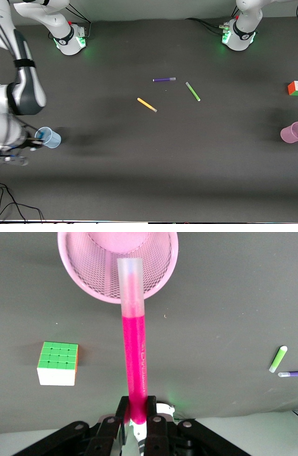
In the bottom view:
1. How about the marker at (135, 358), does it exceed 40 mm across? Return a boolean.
false
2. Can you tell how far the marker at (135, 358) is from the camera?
approximately 128 mm
